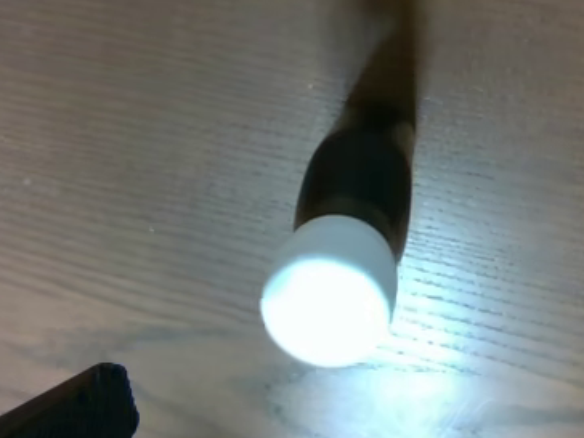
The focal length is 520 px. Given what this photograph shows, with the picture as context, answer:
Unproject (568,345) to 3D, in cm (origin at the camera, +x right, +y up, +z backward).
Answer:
(12.8, -5.9, -22.6)

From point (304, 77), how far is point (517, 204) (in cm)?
10.1

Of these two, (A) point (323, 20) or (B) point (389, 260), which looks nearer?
(B) point (389, 260)

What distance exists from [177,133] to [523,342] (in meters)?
0.181

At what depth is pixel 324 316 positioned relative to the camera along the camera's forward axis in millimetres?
116

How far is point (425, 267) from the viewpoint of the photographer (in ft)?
0.744

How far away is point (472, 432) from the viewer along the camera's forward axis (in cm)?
25.8

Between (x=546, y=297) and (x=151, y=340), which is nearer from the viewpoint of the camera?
(x=546, y=297)

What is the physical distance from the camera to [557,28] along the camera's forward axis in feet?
0.577

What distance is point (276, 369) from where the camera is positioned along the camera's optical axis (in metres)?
0.269

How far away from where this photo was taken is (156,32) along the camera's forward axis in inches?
8.41

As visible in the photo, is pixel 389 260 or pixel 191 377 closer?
pixel 389 260

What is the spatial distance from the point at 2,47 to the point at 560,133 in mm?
231

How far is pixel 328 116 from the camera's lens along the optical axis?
21.0 centimetres

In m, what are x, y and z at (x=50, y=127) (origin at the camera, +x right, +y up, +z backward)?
(-0.103, 0.040, -0.242)

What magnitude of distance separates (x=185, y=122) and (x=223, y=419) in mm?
162

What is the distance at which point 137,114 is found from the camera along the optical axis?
0.230 m

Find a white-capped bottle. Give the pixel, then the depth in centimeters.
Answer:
[334,260], 11.1 centimeters
